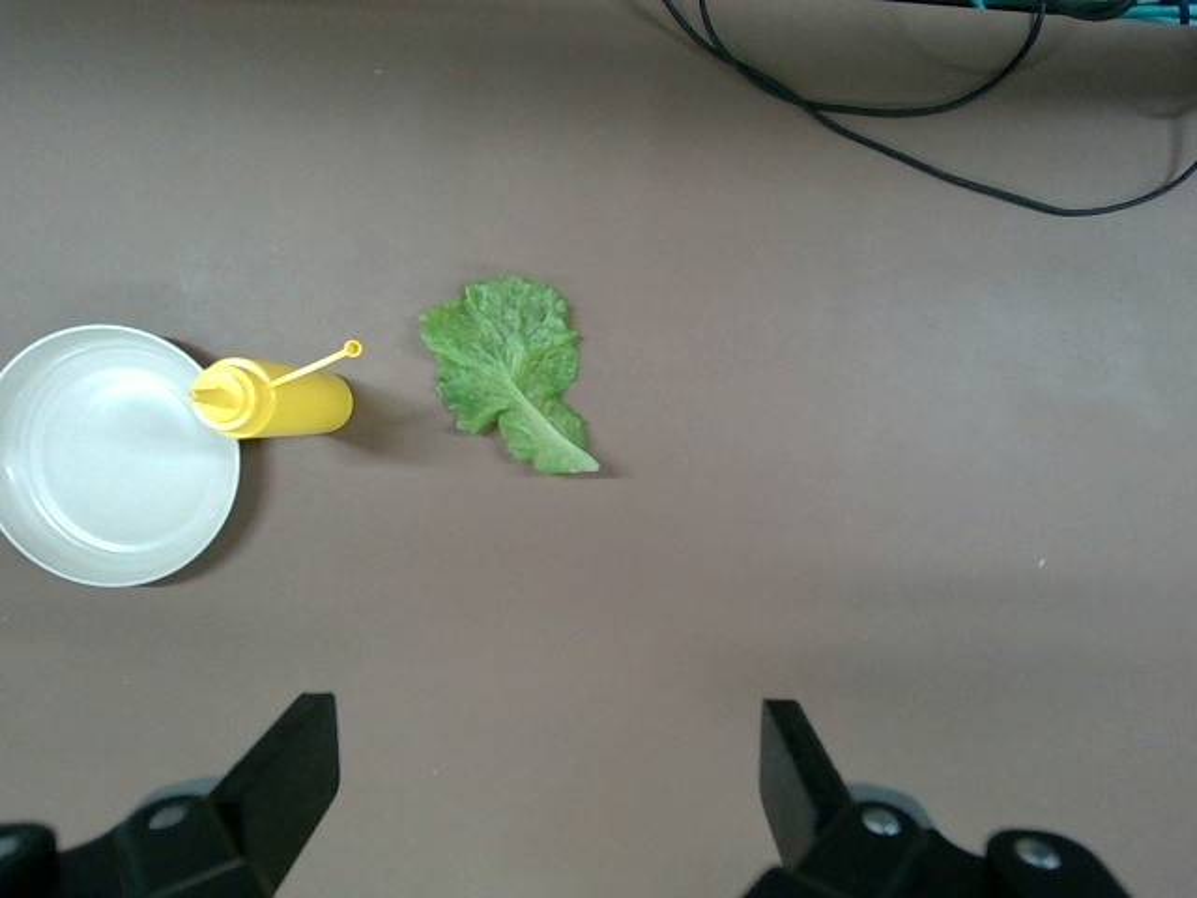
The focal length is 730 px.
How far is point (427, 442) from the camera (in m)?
0.564
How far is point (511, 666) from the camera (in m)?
0.572
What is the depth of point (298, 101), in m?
0.549
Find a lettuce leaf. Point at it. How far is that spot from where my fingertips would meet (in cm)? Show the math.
Where the fingertips would meet: at (555, 715), depth ≈ 16.4 cm
Lettuce leaf: at (507, 371), depth ≈ 54.1 cm
Ahead = object depth - fingertip depth = 54.1 - 16.4 = 37.7 cm
Right of the fingertips ≈ -6.0 cm
Down from the fingertips ≈ -12.0 cm
Total distance = √(ahead² + right² + down²) = √(37.7² + (-6.0)² + (-12.0)²) = 40.0 cm
